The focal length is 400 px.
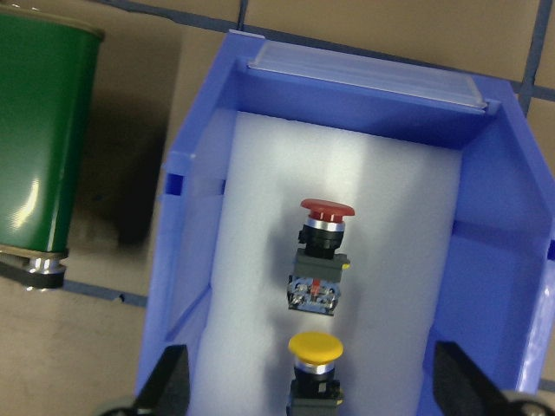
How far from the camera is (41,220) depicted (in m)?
0.268

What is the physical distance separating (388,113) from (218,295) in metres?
0.181

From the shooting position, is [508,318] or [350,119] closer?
[508,318]

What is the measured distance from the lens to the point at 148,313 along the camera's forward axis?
199 mm

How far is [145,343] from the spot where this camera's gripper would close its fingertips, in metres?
0.087

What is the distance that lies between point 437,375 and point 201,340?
207 mm

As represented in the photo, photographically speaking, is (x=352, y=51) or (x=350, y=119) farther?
(x=352, y=51)

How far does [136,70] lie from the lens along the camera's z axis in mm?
330

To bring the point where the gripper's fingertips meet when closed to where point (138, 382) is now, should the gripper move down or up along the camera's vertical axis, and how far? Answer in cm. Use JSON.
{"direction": "down", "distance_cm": 2.9}

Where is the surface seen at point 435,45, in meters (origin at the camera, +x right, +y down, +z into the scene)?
(0.127, -0.132, 0.324)

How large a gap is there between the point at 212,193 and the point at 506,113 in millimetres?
193

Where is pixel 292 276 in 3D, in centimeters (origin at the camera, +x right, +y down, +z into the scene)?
(1.0, 4.6, 27.5)

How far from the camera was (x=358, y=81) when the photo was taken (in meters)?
0.262

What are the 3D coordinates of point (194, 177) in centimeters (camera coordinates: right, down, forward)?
(-4.3, -1.6, 20.5)

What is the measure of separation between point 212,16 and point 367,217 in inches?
8.03

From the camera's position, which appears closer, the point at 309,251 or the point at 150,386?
the point at 150,386

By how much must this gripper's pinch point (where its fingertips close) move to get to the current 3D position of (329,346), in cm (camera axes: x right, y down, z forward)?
(2.4, 3.9, 12.3)

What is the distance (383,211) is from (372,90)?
91 millimetres

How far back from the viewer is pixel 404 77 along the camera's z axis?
0.887ft

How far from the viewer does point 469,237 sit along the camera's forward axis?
274 mm

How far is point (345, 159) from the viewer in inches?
11.86

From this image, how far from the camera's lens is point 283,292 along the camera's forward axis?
0.307m

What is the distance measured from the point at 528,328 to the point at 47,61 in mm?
326

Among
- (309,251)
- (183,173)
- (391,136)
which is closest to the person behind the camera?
(183,173)

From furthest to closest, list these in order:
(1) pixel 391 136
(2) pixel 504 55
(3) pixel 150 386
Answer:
(2) pixel 504 55 > (1) pixel 391 136 > (3) pixel 150 386

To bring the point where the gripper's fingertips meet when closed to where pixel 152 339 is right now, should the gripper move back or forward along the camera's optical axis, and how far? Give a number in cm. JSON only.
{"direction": "forward", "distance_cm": 3.8}

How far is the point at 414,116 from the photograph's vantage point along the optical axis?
0.900ft
